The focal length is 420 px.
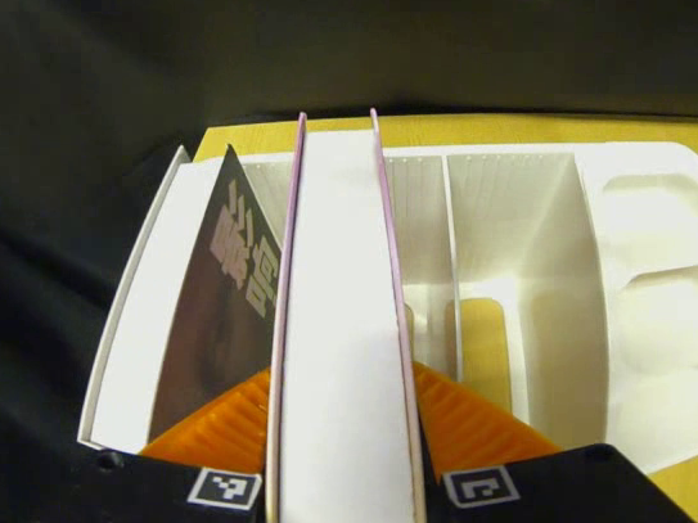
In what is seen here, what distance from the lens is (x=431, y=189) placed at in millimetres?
226

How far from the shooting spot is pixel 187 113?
405 mm

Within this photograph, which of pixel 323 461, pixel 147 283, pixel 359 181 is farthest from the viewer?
pixel 359 181

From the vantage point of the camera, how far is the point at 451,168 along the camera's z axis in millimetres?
213

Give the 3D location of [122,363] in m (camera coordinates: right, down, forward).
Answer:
(-0.067, 0.038, 0.108)

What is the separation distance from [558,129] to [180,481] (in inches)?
19.59

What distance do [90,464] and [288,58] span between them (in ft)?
1.245

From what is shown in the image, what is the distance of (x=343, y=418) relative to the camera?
0.343ft

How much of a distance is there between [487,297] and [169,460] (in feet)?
0.942

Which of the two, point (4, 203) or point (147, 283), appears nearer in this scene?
point (147, 283)

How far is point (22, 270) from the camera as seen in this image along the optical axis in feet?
1.384

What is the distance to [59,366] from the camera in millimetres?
429

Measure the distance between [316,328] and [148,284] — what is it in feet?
0.184

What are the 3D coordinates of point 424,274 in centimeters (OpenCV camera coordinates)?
(5.8, 1.2, 31.4)

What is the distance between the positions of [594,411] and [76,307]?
0.577 m

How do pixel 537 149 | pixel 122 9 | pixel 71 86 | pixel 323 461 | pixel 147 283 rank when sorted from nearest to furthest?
pixel 323 461 < pixel 147 283 < pixel 537 149 < pixel 122 9 < pixel 71 86

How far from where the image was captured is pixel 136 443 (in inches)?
3.71

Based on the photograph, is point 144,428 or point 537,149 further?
point 537,149

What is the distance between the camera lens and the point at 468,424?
0.105 meters

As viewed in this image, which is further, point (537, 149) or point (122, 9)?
point (122, 9)

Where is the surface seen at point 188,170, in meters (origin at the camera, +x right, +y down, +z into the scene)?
(-0.065, -0.040, 0.151)

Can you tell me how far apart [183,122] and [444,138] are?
29.7cm

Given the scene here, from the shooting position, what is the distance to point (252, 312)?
0.591 ft
